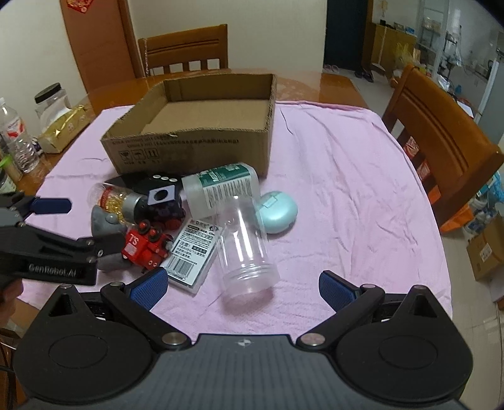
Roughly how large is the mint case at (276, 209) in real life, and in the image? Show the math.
Real size ≈ 5.0 cm
Endpoints: (269, 192), (286, 230)
Size in the image = √((286 - 269)² + (230 - 192)²) = 42 px
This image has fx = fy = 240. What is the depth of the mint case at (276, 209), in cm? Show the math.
Distance from the camera = focal length · real size / size in the image = 240 · 5.0 / 42 = 28.6 cm
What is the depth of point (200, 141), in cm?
28.6
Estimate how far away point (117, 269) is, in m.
0.25
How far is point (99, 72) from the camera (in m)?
1.36
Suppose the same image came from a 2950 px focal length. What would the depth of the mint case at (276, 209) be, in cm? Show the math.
Distance from the camera = focal length · real size / size in the image = 2950 · 5.0 / 42 = 351.2 cm
